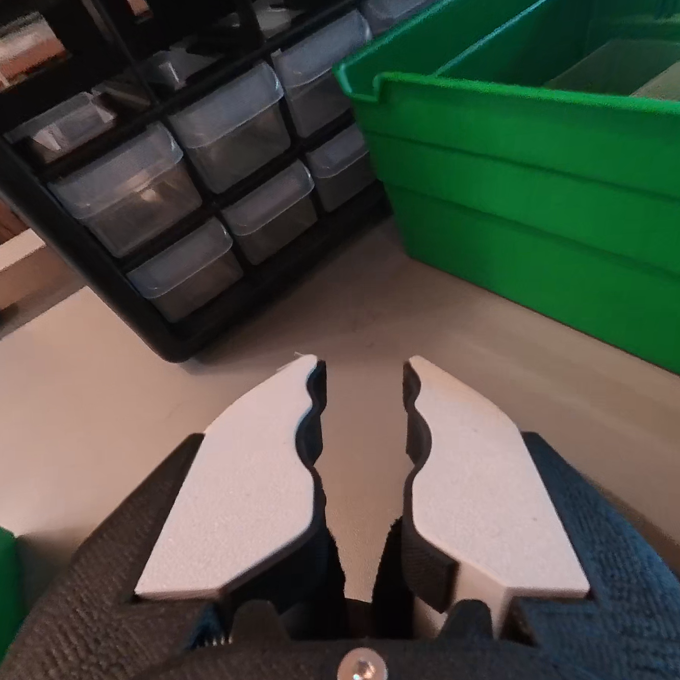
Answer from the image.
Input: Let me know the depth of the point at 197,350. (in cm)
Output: The camera is 25 centimetres from the point at 197,350.
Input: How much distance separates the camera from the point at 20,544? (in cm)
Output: That's 20 centimetres.
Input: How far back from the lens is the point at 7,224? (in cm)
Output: It's about 217 centimetres away.
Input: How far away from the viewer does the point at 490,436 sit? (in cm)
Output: I'd estimate 9 centimetres.
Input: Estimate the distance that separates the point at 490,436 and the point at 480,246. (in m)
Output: ~0.13 metres
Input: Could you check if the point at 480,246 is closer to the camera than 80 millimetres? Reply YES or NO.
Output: NO
